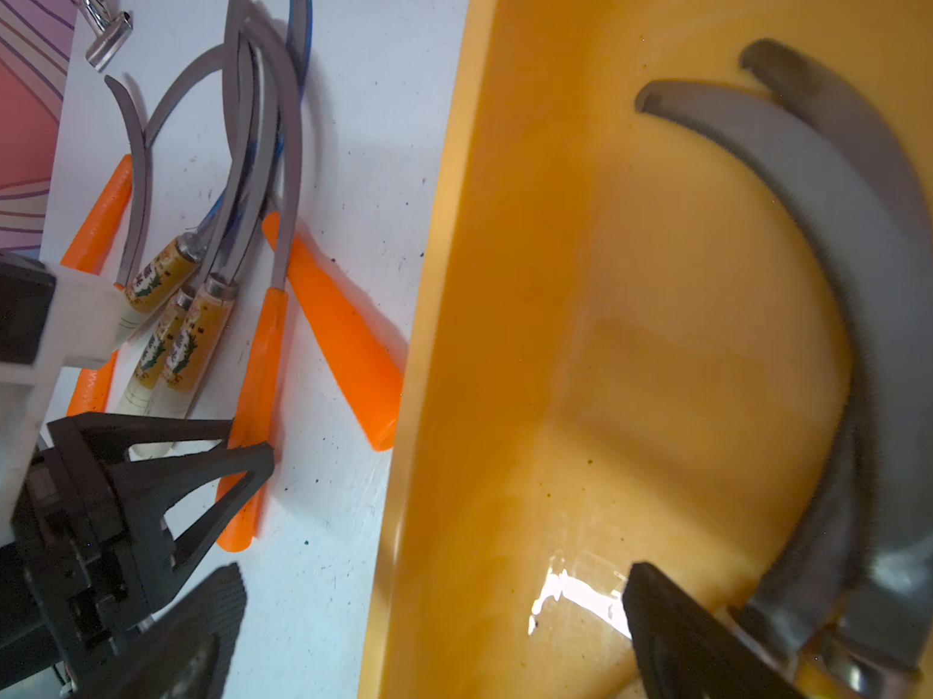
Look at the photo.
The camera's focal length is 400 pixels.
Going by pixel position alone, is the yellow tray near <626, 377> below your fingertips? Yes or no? no
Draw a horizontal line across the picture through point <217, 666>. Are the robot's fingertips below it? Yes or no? no
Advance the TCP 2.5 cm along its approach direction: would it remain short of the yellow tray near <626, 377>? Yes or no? yes
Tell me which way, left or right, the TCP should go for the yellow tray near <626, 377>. right
